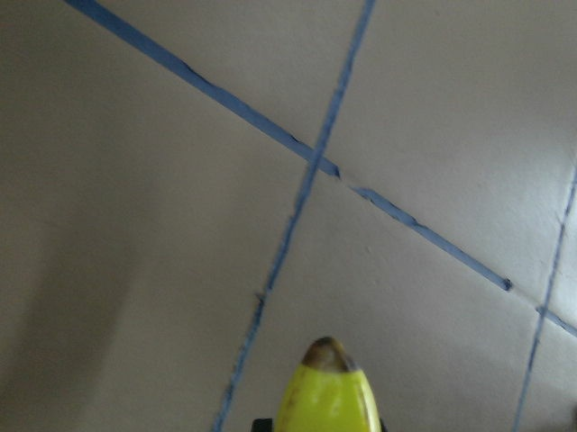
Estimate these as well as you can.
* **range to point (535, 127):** 0.51 m
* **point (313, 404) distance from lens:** 0.13 m
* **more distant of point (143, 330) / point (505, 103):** Point (505, 103)
